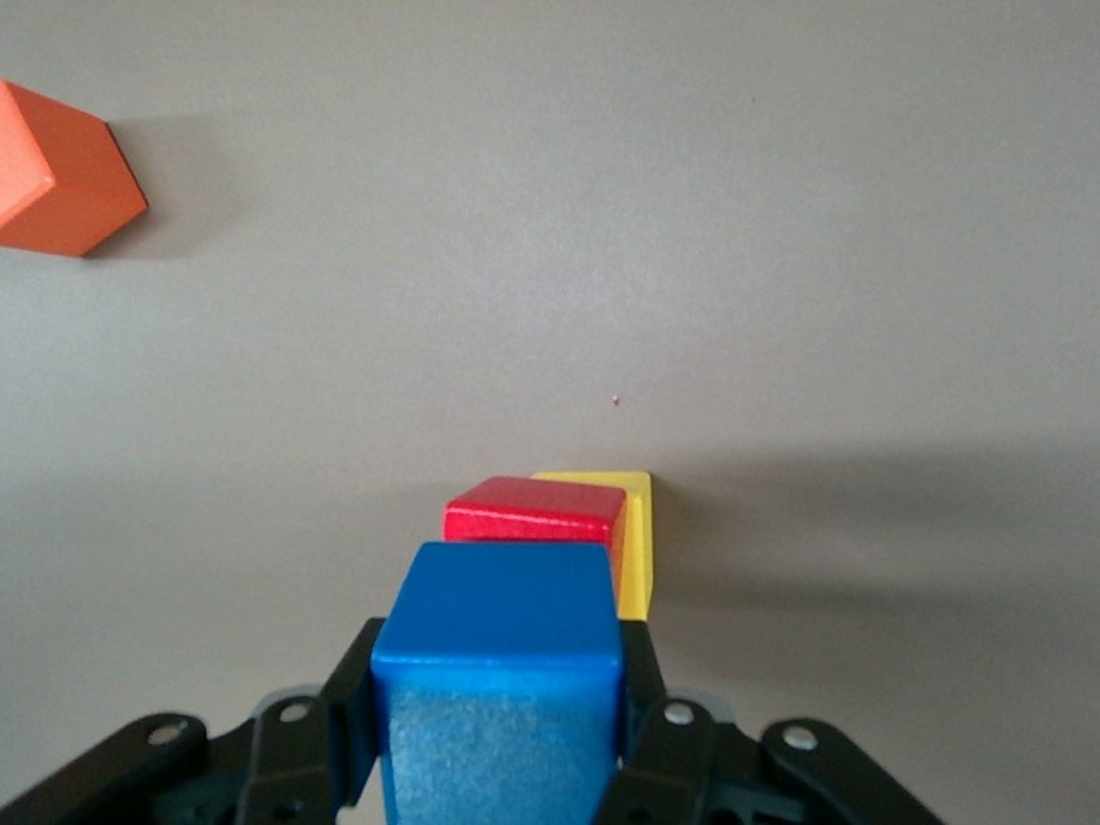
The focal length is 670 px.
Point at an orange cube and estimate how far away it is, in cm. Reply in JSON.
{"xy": [71, 193], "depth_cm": 27.8}
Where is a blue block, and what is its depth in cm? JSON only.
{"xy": [499, 648], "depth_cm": 13.7}
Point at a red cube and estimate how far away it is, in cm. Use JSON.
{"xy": [506, 507], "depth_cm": 19.4}
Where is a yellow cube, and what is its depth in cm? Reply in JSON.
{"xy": [636, 585], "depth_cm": 23.2}
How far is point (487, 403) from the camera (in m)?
0.291
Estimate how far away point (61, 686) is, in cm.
35.4
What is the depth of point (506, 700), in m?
0.134
